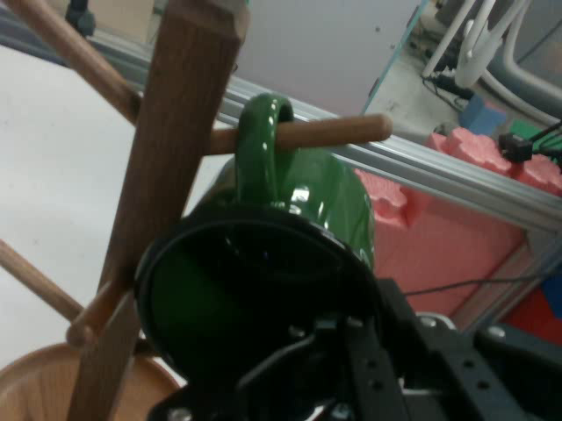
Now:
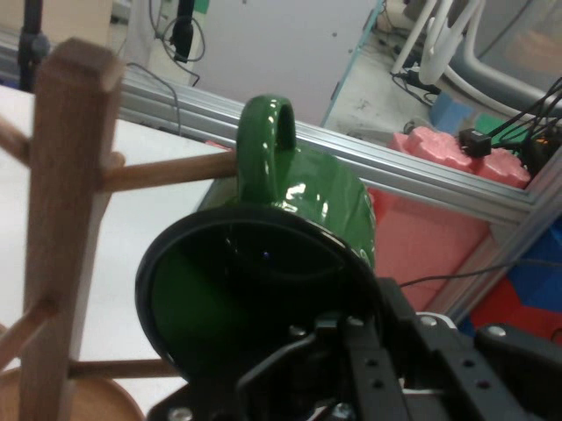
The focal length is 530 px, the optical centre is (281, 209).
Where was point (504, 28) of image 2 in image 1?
[545, 33]
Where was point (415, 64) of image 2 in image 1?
[447, 68]
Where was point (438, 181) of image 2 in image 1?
[477, 185]
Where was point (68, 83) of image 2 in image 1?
[197, 26]
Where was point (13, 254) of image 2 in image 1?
[59, 231]
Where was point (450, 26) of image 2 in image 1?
[490, 30]
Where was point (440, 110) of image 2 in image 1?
[471, 115]
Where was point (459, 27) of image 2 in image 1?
[499, 31]
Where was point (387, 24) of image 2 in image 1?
[419, 27]
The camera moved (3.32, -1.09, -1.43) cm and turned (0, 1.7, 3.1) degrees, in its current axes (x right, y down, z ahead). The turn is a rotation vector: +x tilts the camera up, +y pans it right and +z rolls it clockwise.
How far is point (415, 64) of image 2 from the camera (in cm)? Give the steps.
Match in image 1: (447, 68)
Lens distortion: small
Corrected for the turn = (447, 68) rotated by (0, -1.7, -3.1) degrees = (422, 61)
Shift in x = 422 − 415 = 7 px, too small to triangulate
Depth ≈ 314.8 cm
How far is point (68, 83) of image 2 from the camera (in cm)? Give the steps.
Match in image 1: (197, 26)
Lens distortion: small
Corrected for the turn = (197, 26) rotated by (0, -1.7, -3.1) degrees = (171, 30)
Shift in x = 171 − 68 = 103 px
Pixels from centre = 171 − 281 = -110 px
Depth = (focal length × move right − pixels from centre × move ahead) / shift = (530 × 3.32 − (-110) × (-1.43)) / 103 = (1759.6 − 157.3) / 103 = 1602.3 / 103 = 15.6 cm
